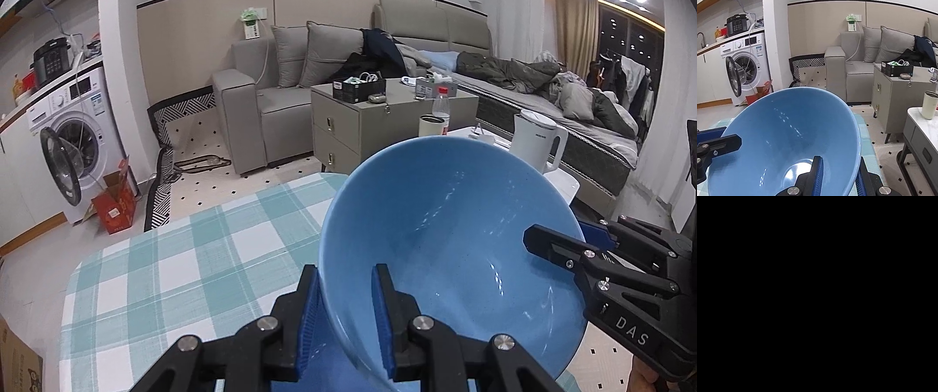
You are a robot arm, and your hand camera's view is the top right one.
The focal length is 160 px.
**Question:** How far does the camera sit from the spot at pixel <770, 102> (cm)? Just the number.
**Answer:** 19.2

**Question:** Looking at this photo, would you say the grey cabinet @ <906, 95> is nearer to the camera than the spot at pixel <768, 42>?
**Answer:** Yes.

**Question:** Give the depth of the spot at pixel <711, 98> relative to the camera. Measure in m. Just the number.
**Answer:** 2.011

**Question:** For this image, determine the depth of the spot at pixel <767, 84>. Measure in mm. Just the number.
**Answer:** 1570

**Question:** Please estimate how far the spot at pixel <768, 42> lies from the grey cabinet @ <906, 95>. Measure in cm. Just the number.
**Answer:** 143.6

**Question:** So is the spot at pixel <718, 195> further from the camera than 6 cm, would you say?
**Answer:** Yes.

